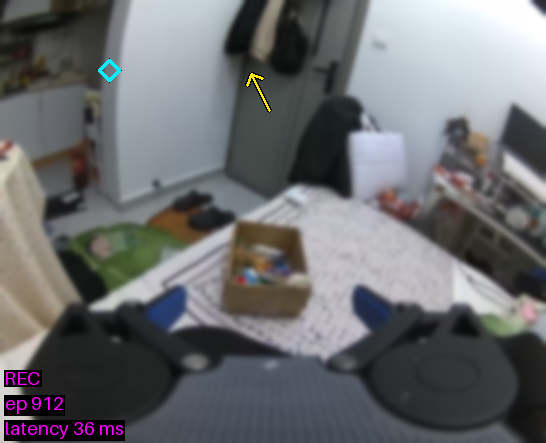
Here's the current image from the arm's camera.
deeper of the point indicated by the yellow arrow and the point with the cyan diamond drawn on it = The point indicated by the yellow arrow
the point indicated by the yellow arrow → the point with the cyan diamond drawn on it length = 37.9 inches
